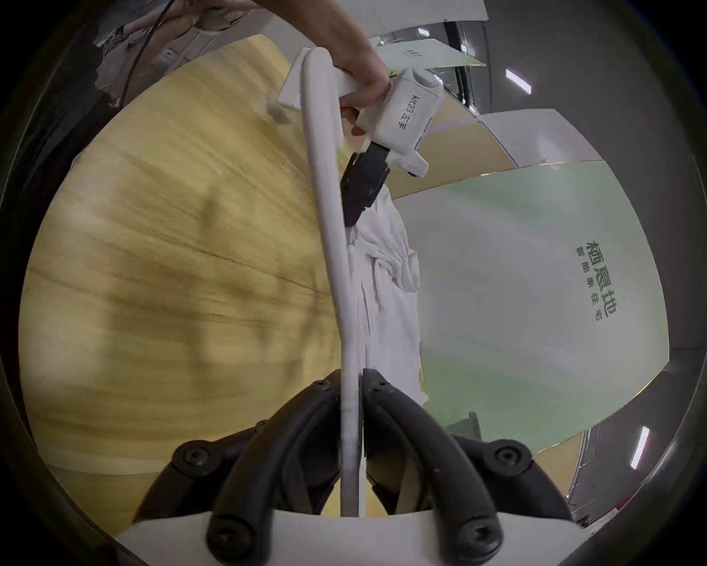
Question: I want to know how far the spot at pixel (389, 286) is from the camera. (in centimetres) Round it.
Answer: 46 cm.

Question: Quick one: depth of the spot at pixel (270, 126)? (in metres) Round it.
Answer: 0.19 m.

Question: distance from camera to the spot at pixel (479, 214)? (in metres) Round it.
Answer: 0.70 m.

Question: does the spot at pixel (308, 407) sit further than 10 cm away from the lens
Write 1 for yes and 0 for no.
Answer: 0

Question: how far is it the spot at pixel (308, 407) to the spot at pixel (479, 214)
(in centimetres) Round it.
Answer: 87 cm.

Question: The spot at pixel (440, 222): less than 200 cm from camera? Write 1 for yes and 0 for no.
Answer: 1

